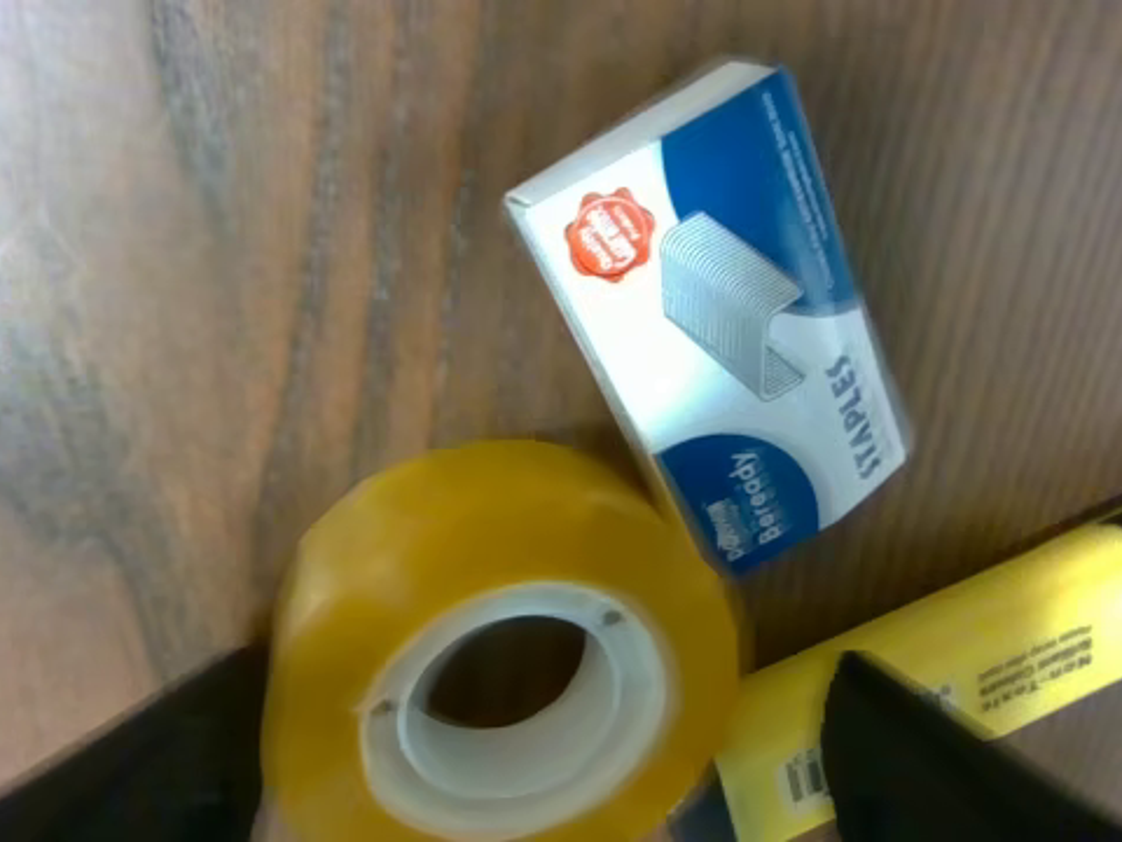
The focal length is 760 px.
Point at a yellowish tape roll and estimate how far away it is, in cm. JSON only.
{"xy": [496, 534], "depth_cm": 7.9}
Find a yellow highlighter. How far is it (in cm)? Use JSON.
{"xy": [1015, 642], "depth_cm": 11.1}
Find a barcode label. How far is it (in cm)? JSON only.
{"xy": [802, 775], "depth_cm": 10.7}
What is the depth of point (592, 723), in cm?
9.4
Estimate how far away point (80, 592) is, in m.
0.086
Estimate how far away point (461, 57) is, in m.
0.079
